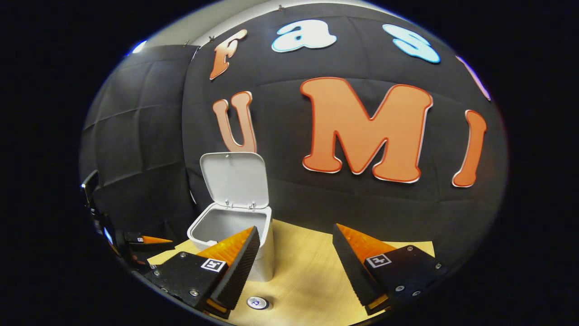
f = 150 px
Question: Checking: how far is the bin at (235, 226) from my camera right now in cm? Round it. Reply in plain English.
Answer: The camera depth at the bin at (235, 226) is 47 cm.

Question: What depth does the camera see the spot at (210, 161) at in cm? Round it. Reply in plain English.
Answer: In camera coordinates, the spot at (210, 161) has a depth of 36 cm.

Question: So how far away from us is the spot at (341, 139) in this picture in cm? Round it. Reply in plain English.
Answer: The camera's distance to the spot at (341, 139) comes out to 38 cm.

Question: distance from camera to the spot at (280, 79) in cm? Round it. Reply in plain English.
Answer: The distance between the lens and the spot at (280, 79) is 38 cm.

